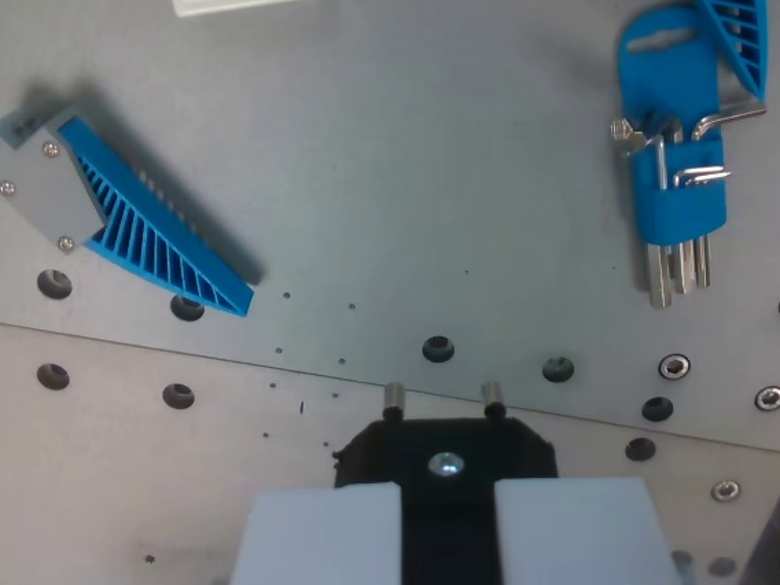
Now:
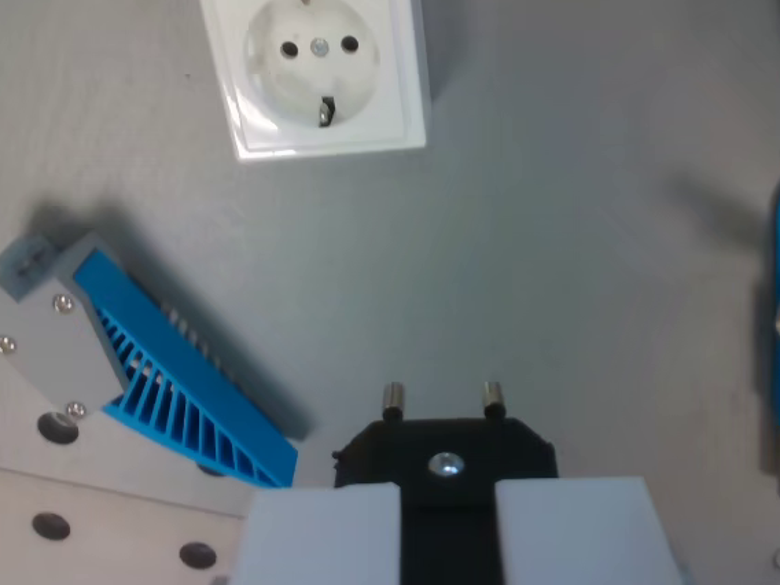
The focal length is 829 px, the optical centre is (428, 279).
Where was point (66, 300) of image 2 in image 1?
[53, 146]
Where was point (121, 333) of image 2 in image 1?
[99, 177]
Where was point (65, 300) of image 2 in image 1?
[52, 146]
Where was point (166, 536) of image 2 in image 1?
[150, 379]
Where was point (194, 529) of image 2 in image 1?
[173, 372]
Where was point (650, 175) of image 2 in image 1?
[514, 30]
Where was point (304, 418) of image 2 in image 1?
[257, 265]
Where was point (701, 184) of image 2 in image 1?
[555, 36]
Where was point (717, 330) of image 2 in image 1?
[585, 163]
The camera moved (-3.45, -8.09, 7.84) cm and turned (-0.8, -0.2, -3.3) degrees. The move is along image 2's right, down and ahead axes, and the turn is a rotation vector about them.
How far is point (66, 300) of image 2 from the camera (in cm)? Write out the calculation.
Same point in image 1: (53, 146)
Lens distortion: small
With the camera's turn undone = (53, 146) rotated by (0.8, 0.2, 3.3) degrees = (64, 113)
Parallax in y = 113 - 300 = -187 px
Pixels from centre = 113 - 279 = -166 px
Depth = (focal length × move down - pixels from centre × move ahead) / parallax = (829 × (-8.09) - (-166) × 7.84) / (-187) = (-6706.61 - (-1301.44)) / (-187) = -5405.17 / (-187) = 28.9 cm
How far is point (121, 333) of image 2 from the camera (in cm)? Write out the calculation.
Same point in image 1: (99, 177)
Lens distortion: small
With the camera's turn undone = (99, 177) rotated by (0.8, 0.2, 3.3) degrees = (108, 147)
Parallax in y = 147 - 333 = -186 px
Pixels from centre = 147 - 279 = -132 px
Depth = (focal length × move down - pixels from centre × move ahead) / parallax = (829 × (-8.09) - (-132) × 7.84) / (-186) = (-6706.61 - (-1034.88)) / (-186) = -5671.73 / (-186) = 30.5 cm
